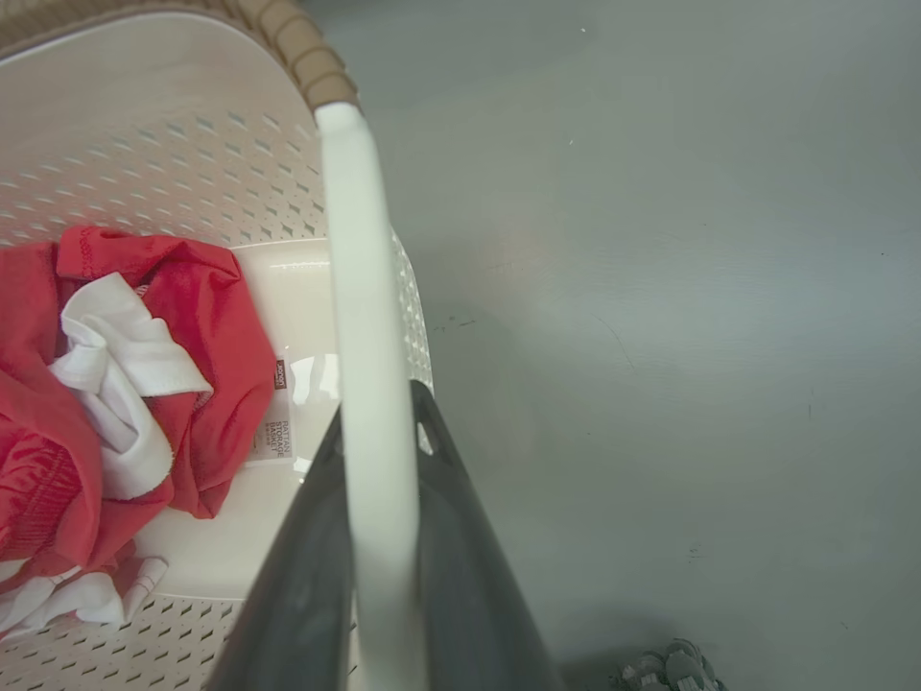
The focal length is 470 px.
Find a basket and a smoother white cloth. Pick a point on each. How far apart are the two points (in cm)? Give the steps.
Basket: pixel (153, 116), depth ≈ 15.5 cm
Smoother white cloth: pixel (127, 363), depth ≈ 19.4 cm
Offset in the image plane ≈ 8.6 cm
Depth offset = 19.4 - 15.5 = 3.9 cm
Total distance = √(offset in the image plane² + depth offset²) = √(8.6² + 3.9²) = 9.4 cm
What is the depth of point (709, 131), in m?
0.333
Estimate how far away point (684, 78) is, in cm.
33.6
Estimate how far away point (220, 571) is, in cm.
25.1
